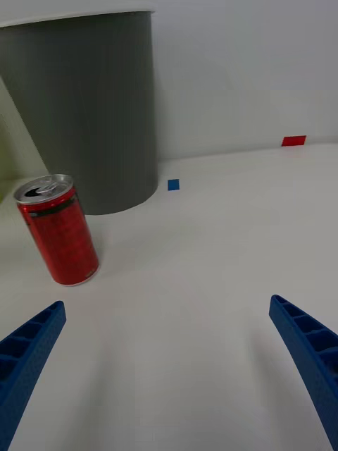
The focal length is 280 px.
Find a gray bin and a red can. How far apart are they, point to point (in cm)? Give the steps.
Gray bin: pixel (89, 101), depth: about 30.6 cm
Red can: pixel (54, 213), depth: about 24.0 cm
Difference across the image: about 12.9 cm
Depth difference = 30.6 - 24.0 = 6.6 cm
Straight-line distance = sqrt(difference across the image^2 + depth difference^2) = sqrt(12.9^2 + 6.6^2) = 14.5 cm
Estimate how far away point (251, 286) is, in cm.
26.4
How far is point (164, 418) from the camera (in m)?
0.18
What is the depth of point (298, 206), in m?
0.36
